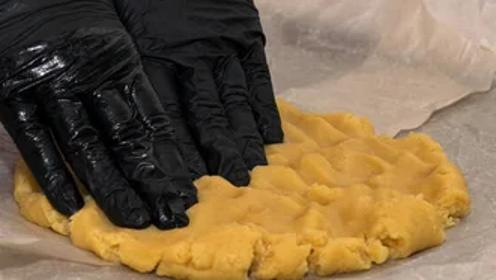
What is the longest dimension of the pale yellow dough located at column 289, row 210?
0.240 m
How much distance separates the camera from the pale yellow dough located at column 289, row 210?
1.038 m
